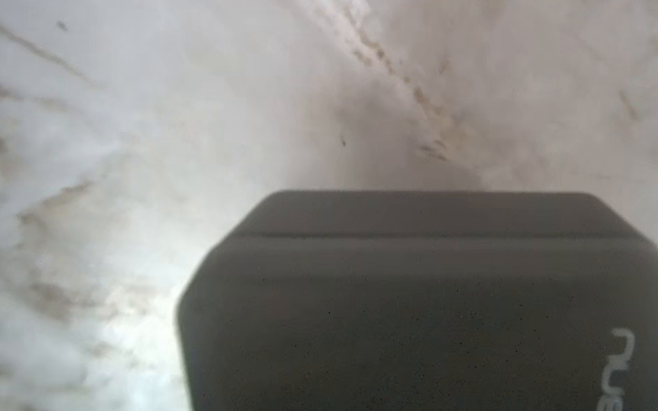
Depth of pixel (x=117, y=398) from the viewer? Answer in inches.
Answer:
5.4
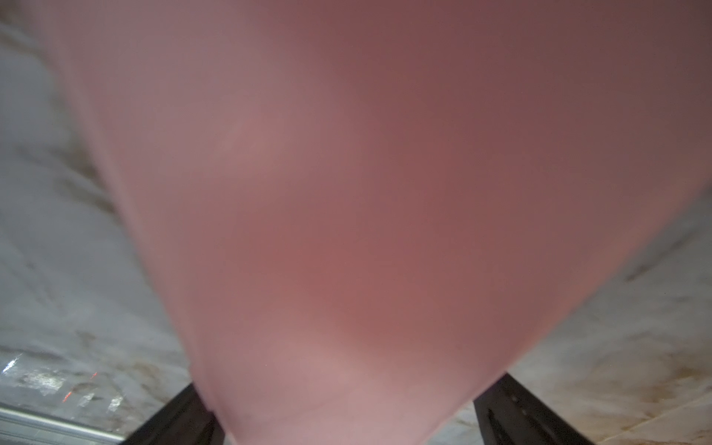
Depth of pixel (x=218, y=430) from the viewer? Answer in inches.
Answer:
3.3
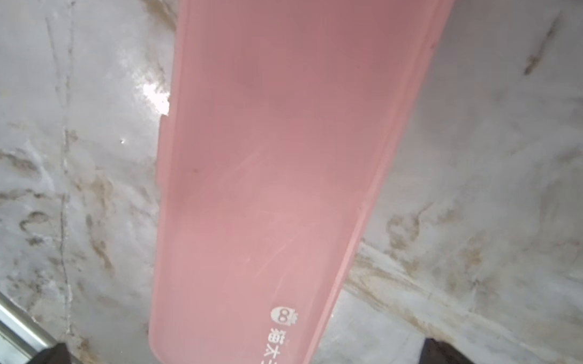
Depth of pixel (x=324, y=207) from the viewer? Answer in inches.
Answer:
5.2
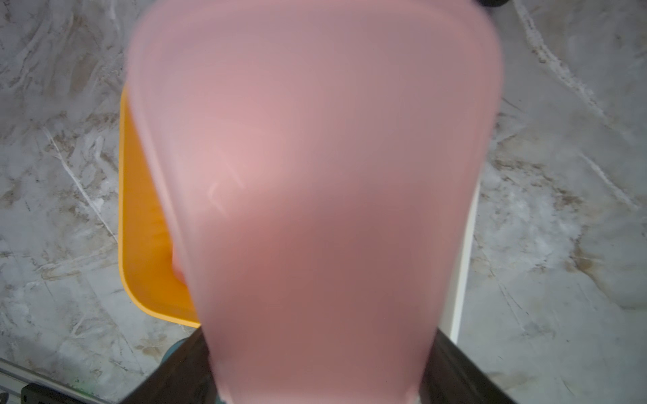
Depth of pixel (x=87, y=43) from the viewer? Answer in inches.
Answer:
11.9
